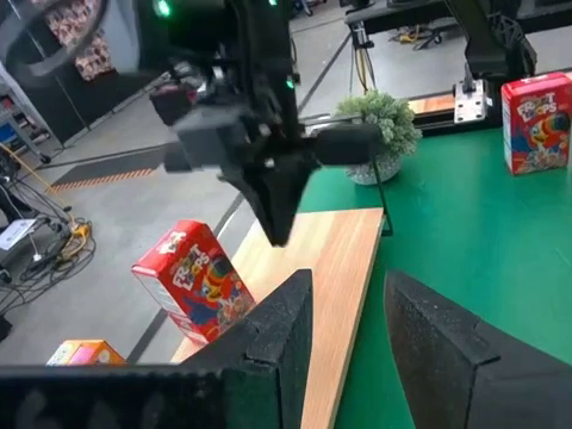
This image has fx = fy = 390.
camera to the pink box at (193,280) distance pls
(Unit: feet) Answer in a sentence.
The camera sees the pink box at (193,280) at a depth of 1.3 ft.
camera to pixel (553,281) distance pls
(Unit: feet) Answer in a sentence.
The camera sees pixel (553,281) at a depth of 1.2 ft.
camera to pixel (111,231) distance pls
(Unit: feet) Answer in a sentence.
The camera sees pixel (111,231) at a depth of 9.3 ft.
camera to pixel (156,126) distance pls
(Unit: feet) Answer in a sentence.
The camera sees pixel (156,126) at a depth of 14.6 ft.
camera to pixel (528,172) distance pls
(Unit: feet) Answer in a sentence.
The camera sees pixel (528,172) at a depth of 1.7 ft.
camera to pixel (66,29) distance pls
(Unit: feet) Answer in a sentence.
The camera sees pixel (66,29) at a depth of 16.5 ft.
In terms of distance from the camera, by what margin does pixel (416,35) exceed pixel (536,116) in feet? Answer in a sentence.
The range offset of pixel (416,35) beyond pixel (536,116) is 10.9 ft.
